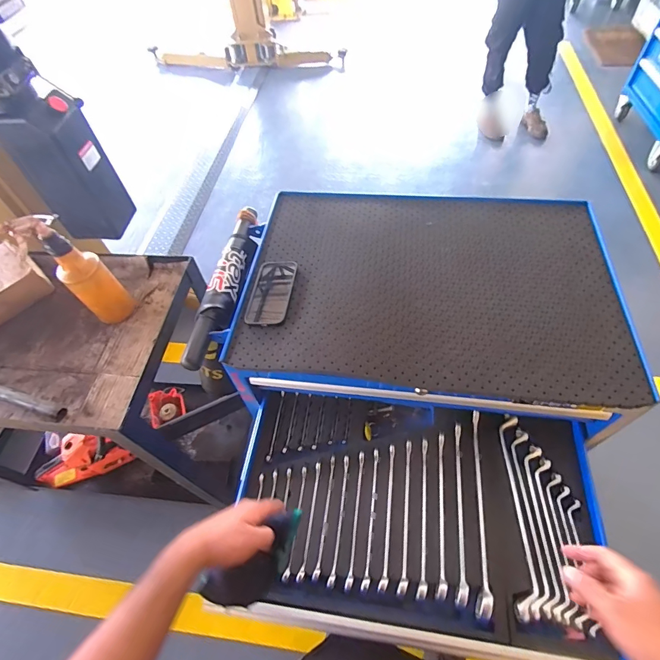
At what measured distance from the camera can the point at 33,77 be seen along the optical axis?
3.389ft

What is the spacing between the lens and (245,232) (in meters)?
0.91

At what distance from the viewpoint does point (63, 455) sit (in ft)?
4.66

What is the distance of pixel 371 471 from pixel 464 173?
7.598ft

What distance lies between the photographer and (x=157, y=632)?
43.2 cm

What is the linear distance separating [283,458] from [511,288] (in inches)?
20.54

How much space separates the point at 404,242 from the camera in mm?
792

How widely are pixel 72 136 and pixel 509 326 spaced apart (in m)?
1.23

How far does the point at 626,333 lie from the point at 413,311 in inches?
13.57

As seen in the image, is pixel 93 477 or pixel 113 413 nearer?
pixel 113 413

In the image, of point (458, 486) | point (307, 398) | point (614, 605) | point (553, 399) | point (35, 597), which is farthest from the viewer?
point (35, 597)

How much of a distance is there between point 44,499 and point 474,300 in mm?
1736

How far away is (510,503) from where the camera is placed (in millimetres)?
657

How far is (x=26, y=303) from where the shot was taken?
97.0 centimetres

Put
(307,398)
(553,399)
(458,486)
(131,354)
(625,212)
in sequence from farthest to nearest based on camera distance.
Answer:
(625,212), (131,354), (307,398), (458,486), (553,399)

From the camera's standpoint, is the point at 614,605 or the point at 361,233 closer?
the point at 614,605

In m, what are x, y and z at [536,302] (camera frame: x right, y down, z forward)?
(0.366, -0.049, 0.696)

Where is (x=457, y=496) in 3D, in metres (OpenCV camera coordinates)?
(0.215, 0.281, 0.665)

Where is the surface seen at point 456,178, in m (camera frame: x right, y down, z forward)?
(0.794, -0.955, 2.473)

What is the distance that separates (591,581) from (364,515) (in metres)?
0.33

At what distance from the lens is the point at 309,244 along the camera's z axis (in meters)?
0.81

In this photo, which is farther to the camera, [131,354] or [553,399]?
[131,354]

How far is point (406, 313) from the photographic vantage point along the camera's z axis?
0.69 metres
